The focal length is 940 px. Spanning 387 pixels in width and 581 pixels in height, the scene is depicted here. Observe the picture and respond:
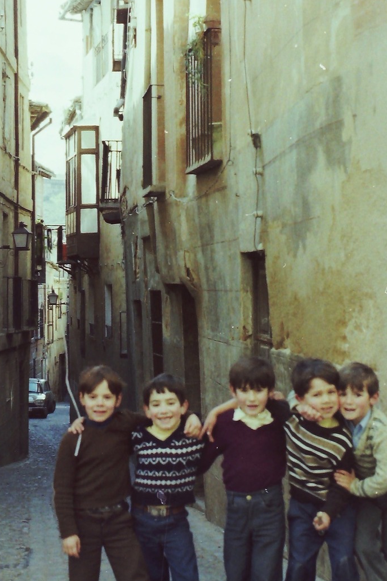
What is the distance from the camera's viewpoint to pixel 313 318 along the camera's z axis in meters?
6.07

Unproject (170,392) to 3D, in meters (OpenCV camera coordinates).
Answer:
(-0.11, 0.48, 4.45)

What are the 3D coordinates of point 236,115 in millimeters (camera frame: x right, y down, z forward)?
(388, -1590, 8465)

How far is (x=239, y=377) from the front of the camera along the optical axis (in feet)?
14.6

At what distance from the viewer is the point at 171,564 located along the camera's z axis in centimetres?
454

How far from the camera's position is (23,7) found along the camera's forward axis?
2445 centimetres

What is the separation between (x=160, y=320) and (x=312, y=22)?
331 inches

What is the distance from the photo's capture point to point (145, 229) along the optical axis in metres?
14.8

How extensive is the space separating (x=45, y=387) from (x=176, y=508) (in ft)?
101

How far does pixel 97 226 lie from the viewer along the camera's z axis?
24.4 meters

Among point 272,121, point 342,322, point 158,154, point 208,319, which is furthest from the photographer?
point 158,154

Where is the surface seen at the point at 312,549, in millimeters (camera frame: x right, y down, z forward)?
(564, 1228, 4499)

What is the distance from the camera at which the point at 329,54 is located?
18.4 ft

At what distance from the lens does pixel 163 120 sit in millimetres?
12499

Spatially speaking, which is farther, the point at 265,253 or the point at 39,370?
the point at 39,370

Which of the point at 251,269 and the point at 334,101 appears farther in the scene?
the point at 251,269

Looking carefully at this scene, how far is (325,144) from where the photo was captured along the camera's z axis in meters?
5.70

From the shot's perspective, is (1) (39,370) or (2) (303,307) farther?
(1) (39,370)

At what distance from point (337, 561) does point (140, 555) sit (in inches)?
36.7

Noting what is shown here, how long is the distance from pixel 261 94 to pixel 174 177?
3.82m

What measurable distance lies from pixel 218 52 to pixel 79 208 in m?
15.5

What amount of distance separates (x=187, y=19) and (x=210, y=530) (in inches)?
232

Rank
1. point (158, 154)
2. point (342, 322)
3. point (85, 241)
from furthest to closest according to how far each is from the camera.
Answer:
1. point (85, 241)
2. point (158, 154)
3. point (342, 322)
